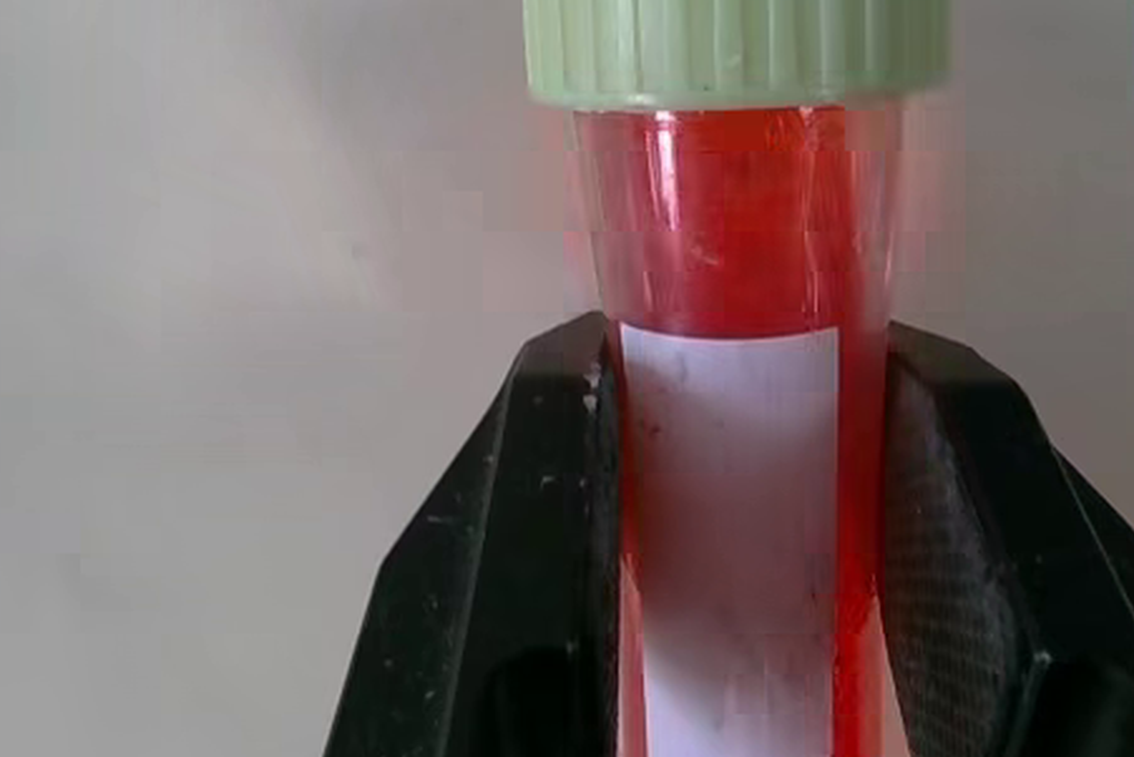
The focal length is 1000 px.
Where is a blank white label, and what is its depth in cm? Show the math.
Position in the image: (730, 416)
Endpoints: (642, 600), (833, 603)
Apparent size = √((833 - 642)² + (603 - 600)²) = 191 px
Real size ≈ 1.7 cm
Depth = focal length × real size / apparent size = 1000 × 1.7 / 191 = 8.9 cm
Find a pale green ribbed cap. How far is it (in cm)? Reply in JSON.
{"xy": [775, 13], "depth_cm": 7.3}
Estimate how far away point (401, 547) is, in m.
0.068
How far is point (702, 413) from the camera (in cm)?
8.3
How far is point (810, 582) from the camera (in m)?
0.086
